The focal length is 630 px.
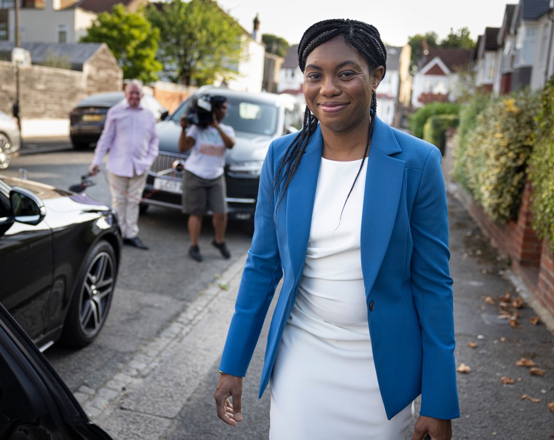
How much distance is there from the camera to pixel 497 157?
27.2 feet

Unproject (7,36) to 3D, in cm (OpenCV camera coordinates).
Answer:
(-2128, -1451, 5012)

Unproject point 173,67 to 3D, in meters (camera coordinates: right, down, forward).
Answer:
(-8.21, -12.12, 50.25)

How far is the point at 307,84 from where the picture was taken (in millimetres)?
1996

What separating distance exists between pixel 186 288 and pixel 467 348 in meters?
2.84

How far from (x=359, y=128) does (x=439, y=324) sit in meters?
0.65

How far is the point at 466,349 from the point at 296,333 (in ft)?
11.3

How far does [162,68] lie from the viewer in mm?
44125

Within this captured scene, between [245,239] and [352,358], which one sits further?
[245,239]

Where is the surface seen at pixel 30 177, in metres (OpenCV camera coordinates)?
(-5.07, -0.88, 13.05)

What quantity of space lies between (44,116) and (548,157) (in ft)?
73.9

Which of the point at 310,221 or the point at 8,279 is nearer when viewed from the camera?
the point at 310,221

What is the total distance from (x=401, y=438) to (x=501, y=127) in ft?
23.6

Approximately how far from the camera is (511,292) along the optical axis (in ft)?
22.1

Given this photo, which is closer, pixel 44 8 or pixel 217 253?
pixel 217 253

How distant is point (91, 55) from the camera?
31344 millimetres

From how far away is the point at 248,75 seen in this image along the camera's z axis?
60.9 meters

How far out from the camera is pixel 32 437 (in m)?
1.76

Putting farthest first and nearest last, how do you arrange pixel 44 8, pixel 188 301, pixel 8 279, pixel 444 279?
1. pixel 44 8
2. pixel 188 301
3. pixel 8 279
4. pixel 444 279

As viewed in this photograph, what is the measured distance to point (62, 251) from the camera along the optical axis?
13.5 feet

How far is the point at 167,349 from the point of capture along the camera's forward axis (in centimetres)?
486

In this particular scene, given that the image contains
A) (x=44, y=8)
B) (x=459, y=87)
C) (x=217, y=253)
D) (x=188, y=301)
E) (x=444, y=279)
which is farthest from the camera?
(x=44, y=8)

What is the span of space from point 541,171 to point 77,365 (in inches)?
175
